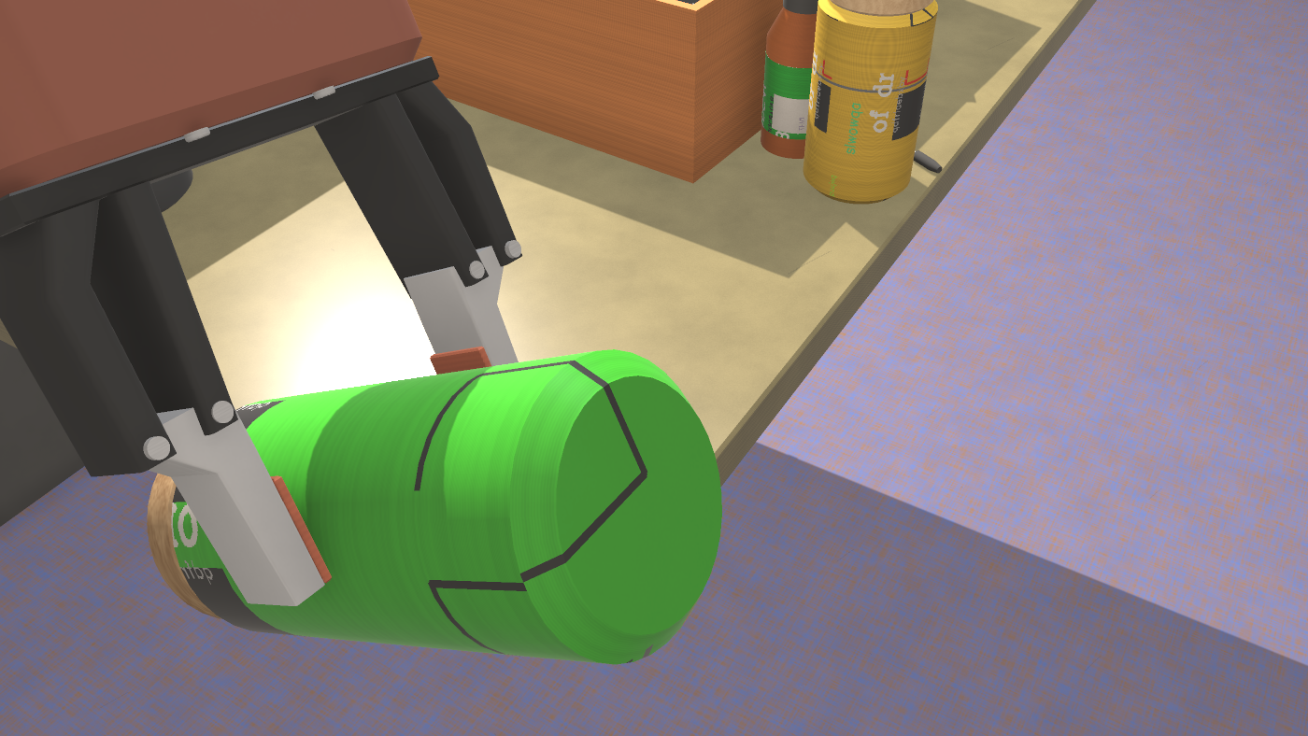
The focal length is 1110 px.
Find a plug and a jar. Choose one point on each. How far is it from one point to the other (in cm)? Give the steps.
Plug: pixel (927, 162), depth ≈ 75.5 cm
Jar: pixel (481, 511), depth ≈ 20.8 cm
Gap across the image ≈ 27.5 cm
Depth gap = 75.5 - 20.8 = 54.7 cm
Distance = √(gap across the image² + depth gap²) = √(27.5² + 54.7²) = 61.2 cm
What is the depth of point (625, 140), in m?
0.762
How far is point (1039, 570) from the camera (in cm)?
141.3
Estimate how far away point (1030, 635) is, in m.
1.338
